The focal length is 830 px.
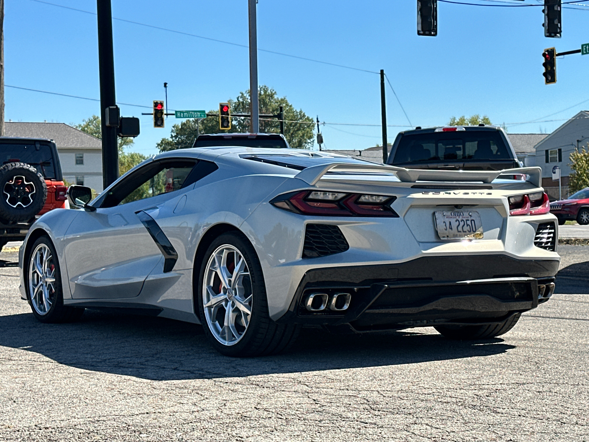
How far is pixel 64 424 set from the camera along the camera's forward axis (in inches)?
137

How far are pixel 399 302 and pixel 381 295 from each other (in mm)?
146

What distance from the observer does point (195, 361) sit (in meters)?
4.91

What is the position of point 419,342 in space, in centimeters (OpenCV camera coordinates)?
(86, 84, 568)

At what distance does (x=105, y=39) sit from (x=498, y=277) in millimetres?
11077

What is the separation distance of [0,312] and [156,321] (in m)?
1.67

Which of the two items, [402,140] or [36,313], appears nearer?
[36,313]

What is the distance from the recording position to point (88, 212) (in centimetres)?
661

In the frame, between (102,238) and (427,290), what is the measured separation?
268cm

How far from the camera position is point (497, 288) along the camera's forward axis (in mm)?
5059

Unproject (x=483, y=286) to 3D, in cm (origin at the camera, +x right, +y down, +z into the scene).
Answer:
(114, 39, 498)

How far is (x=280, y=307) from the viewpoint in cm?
467

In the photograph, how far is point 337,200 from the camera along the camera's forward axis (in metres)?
4.71

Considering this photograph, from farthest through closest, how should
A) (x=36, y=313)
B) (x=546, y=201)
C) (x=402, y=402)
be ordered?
(x=36, y=313) > (x=546, y=201) > (x=402, y=402)

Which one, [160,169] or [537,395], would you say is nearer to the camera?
[537,395]

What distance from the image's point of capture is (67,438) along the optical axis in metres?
3.29

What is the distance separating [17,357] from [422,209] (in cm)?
268

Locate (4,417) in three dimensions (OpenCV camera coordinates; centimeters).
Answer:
(-127, 86, 363)

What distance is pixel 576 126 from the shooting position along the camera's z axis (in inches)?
2744

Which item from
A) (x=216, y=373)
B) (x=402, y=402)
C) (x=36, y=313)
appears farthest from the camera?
(x=36, y=313)

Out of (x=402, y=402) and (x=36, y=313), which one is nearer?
(x=402, y=402)

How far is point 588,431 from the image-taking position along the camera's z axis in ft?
11.0

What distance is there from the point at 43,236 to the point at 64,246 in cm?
48
